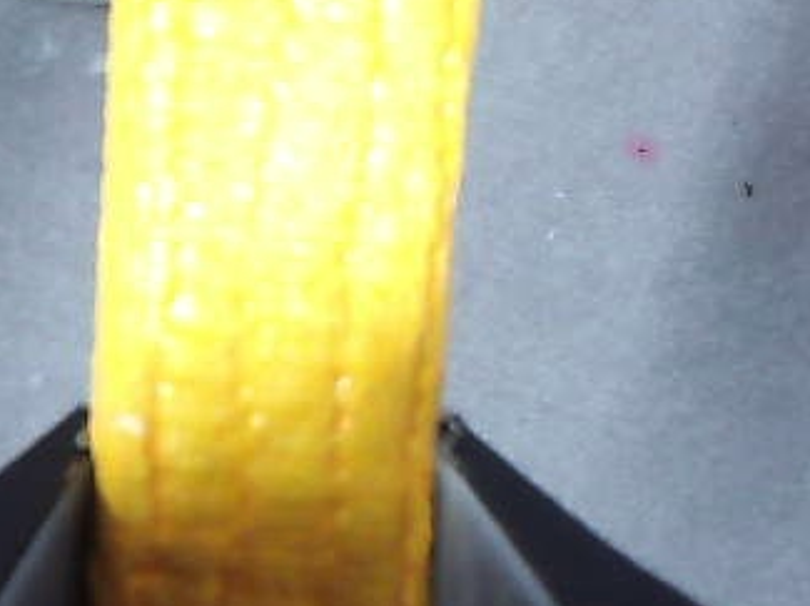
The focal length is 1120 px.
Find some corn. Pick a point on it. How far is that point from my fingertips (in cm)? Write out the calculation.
Where the fingertips would meet: at (273, 435), depth: about 13.4 cm
Corn: at (295, 8), depth: about 10.6 cm
Ahead = object depth - fingertip depth = 10.6 - 13.4 = -2.8 cm
Right of the fingertips: about 0.2 cm
Down from the fingertips: about -4.6 cm
Distance = sqrt(ahead^2 + right^2 + down^2) = sqrt((-2.8)^2 + 0.2^2 + (-4.6)^2) = 5.4 cm
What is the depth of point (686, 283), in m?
0.376
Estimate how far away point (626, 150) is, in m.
0.395
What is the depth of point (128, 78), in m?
0.108
